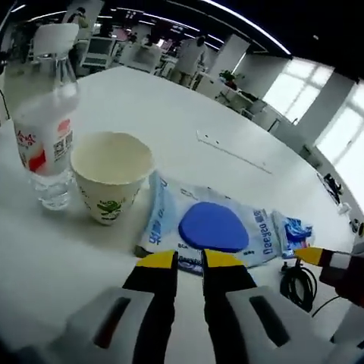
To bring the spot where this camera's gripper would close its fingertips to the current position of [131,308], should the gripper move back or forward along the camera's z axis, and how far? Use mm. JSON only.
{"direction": "back", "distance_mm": 75}

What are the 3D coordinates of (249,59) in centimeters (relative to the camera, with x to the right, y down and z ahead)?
(248.6, -467.6, 438.1)

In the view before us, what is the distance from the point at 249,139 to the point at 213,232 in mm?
512

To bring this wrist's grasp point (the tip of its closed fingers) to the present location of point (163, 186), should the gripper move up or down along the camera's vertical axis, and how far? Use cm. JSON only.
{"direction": "up", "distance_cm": 4.4}

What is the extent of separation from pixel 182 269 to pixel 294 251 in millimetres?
168

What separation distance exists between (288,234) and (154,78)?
0.870 metres

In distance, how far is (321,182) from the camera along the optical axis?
963 millimetres

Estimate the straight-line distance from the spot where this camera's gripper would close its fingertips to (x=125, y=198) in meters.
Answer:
0.064

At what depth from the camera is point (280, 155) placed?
0.701 meters

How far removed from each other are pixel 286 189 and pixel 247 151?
0.591 ft

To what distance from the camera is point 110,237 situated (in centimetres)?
15.7

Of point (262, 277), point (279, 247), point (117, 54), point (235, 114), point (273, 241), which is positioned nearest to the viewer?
point (262, 277)

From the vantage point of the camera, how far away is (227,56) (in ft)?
13.271

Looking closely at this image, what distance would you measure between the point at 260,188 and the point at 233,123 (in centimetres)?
40.9

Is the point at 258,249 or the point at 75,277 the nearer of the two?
the point at 75,277

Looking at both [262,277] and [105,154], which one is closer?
[105,154]

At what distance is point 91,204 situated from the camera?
5.02 inches

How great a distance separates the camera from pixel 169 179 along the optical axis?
0.247 meters

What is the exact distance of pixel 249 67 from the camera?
4.510 metres

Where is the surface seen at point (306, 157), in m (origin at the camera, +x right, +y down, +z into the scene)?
(1.781, -0.352, 1.769)

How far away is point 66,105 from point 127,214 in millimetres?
140

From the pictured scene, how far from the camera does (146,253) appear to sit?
15.9cm

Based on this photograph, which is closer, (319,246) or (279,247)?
(279,247)

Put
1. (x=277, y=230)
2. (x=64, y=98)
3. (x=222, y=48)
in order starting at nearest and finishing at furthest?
(x=64, y=98)
(x=277, y=230)
(x=222, y=48)

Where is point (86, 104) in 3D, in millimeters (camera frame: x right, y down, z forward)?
(-236, -188, 309)

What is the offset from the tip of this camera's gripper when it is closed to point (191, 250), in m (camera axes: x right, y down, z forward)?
(0.007, 0.032, 0.053)

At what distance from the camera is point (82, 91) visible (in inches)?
13.42
